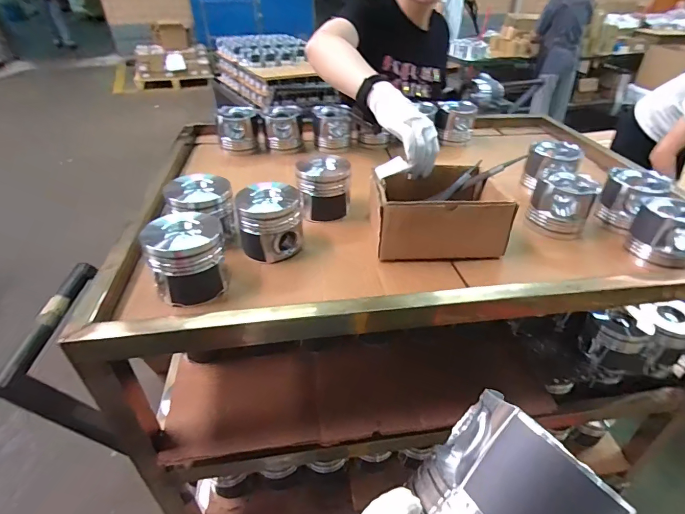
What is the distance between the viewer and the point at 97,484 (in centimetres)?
142.7

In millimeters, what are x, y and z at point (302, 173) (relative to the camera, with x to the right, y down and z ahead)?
(-67, -139, 666)

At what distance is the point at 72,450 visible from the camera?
1482mm

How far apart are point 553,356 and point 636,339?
134 mm

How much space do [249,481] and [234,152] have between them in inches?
28.30

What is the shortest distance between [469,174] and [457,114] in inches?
14.41

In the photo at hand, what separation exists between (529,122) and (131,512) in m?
1.816

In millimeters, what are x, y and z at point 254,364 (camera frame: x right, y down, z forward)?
(-156, 190, 709)

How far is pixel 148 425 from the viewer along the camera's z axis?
1.953ft

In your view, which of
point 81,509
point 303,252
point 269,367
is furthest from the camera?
point 81,509

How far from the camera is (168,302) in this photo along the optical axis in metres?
0.509

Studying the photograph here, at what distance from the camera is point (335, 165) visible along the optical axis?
2.224ft

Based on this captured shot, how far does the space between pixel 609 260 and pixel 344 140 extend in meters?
0.608

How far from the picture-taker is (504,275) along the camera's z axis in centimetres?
57.8

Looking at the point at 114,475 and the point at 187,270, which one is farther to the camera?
the point at 114,475

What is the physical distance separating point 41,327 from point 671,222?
3.815 feet

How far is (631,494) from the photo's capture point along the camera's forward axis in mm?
1381

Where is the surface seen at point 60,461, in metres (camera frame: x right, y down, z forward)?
(-1.016, 0.736, 1.467)

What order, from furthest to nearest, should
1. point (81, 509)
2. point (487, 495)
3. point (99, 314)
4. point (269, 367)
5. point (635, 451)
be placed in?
1. point (81, 509)
2. point (635, 451)
3. point (269, 367)
4. point (99, 314)
5. point (487, 495)

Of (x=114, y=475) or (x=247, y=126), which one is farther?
(x=114, y=475)

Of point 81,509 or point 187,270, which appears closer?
point 187,270

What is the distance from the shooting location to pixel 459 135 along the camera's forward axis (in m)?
0.975

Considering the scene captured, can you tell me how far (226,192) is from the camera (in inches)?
23.86
